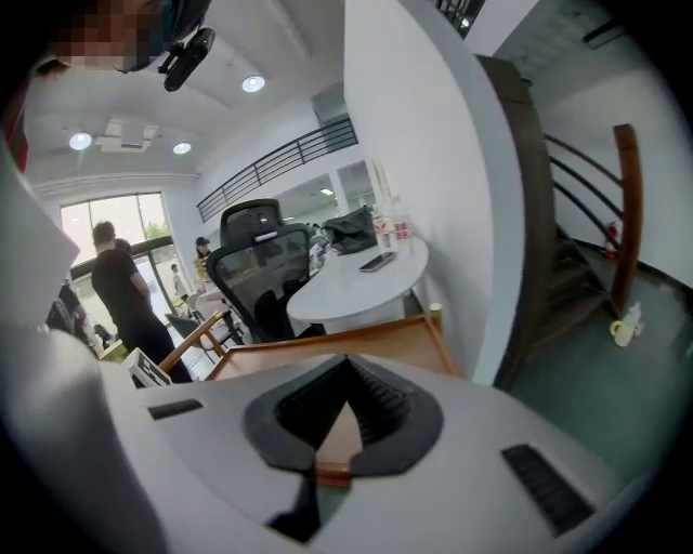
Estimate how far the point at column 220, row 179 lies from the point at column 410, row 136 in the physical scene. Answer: Roughly 5.83 m.
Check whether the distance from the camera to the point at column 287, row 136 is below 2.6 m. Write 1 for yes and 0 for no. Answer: 0
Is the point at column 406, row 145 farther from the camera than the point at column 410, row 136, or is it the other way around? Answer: The point at column 406, row 145.
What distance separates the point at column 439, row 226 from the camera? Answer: Roughly 0.58 m.
